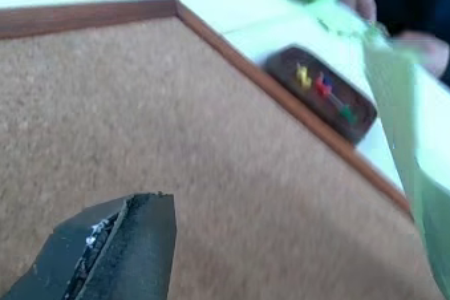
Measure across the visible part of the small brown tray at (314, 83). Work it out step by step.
Real size: about 8.9 cm
Opposite edges: (277, 53), (369, 129)
Size in the image = sqrt((369 - 277)^2 + (129 - 53)^2) = 119 px
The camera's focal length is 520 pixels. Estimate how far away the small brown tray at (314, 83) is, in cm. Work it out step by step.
Distance from the camera = focal length * real size / size in the image = 520 * 8.9 / 119 = 38.9 cm
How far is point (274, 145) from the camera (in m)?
0.295
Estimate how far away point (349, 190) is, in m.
0.303
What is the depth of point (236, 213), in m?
0.231
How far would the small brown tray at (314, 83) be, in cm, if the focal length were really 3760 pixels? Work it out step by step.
Distance from the camera = focal length * real size / size in the image = 3760 * 8.9 / 119 = 281.2 cm
